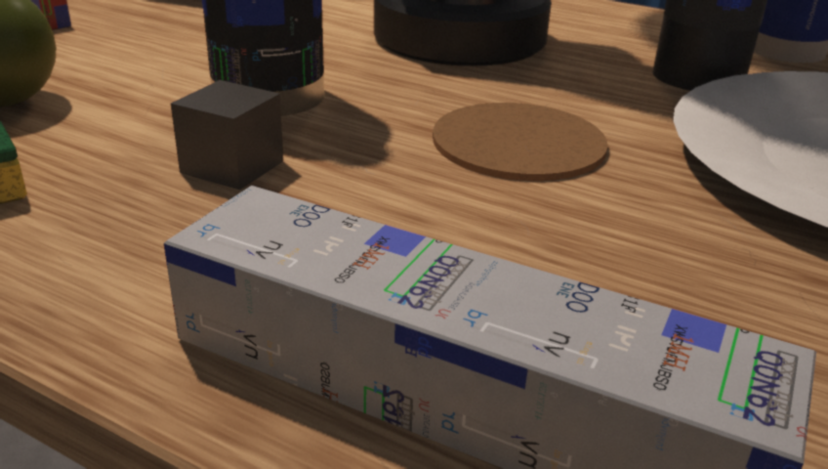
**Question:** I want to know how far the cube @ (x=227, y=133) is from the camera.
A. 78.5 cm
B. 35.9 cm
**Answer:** B

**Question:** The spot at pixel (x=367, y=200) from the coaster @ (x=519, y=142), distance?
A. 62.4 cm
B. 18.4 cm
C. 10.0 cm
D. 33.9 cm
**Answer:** C

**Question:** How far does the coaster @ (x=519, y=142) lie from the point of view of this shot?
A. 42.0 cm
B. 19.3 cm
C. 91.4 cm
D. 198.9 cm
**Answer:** A

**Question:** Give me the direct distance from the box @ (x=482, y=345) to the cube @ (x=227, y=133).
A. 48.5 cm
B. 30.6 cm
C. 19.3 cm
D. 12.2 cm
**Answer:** C

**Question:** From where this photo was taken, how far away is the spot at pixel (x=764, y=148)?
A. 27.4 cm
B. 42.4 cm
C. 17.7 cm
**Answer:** B

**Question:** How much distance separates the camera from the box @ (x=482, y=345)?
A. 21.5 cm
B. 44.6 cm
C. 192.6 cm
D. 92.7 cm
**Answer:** A

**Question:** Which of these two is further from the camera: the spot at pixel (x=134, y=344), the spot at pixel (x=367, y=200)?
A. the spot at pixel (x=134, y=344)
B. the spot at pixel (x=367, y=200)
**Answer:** B

